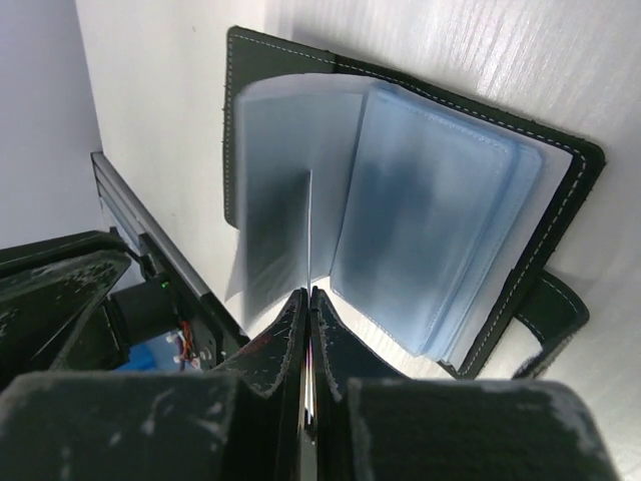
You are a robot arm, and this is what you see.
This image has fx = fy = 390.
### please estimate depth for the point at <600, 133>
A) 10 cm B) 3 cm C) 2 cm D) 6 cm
A) 10 cm

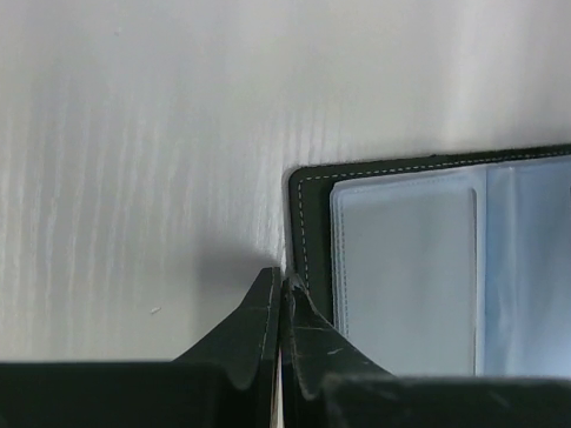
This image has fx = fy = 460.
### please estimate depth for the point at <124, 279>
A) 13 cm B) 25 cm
A) 13 cm

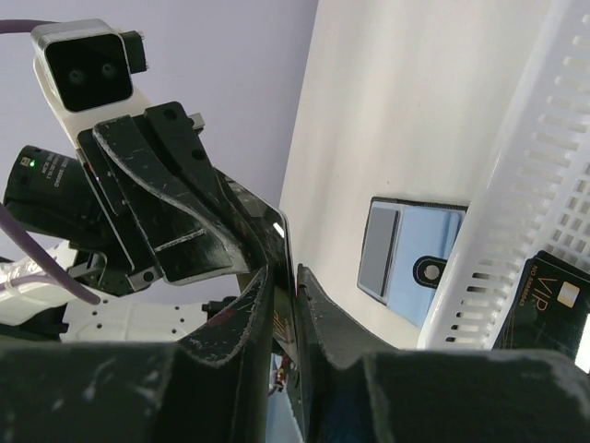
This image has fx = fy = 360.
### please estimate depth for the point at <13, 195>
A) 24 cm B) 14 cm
A) 24 cm

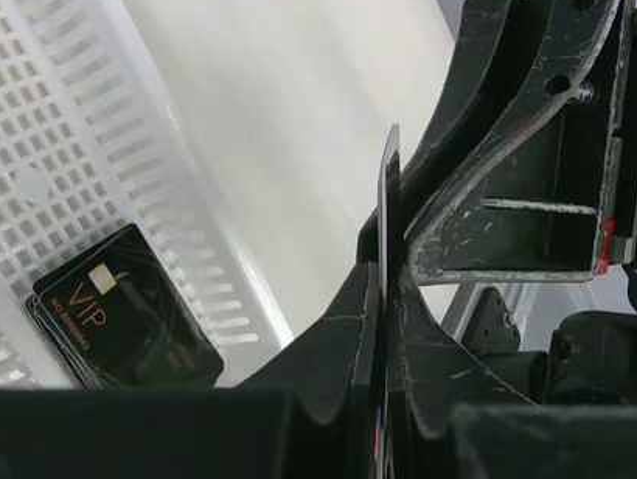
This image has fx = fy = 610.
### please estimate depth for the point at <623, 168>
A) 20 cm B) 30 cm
A) 20 cm

